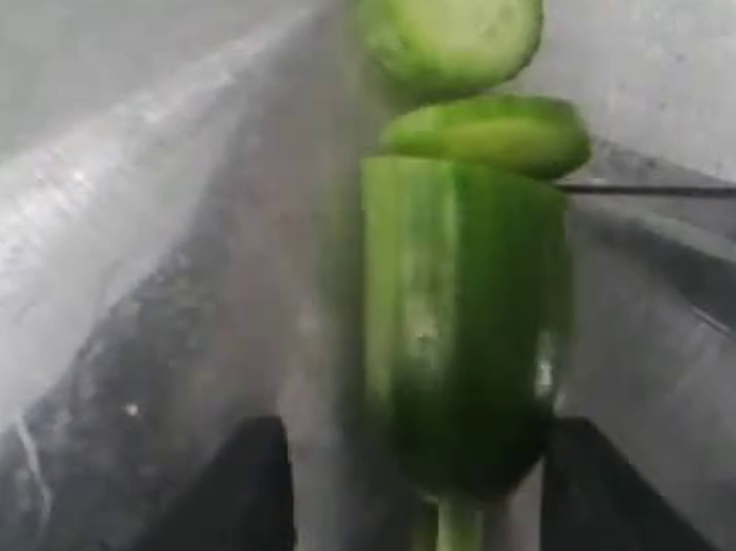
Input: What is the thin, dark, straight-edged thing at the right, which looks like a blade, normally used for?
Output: Cutting or slicing food
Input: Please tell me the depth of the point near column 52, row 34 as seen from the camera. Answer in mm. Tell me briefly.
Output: I'd estimate 127 mm.
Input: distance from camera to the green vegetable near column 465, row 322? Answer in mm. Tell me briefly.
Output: Its depth is about 108 mm.
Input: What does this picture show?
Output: A partly sliced green vegetable, resembling a cucumber, lies on a grey surface with cut pieces at its far end and dark gripper fingers near the bottom of the view.
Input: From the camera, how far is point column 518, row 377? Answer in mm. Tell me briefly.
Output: About 110 mm from the camera.
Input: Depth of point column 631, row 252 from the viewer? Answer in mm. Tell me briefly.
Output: That's 144 mm.
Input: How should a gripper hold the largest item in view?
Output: Gently but firmly, by its sides
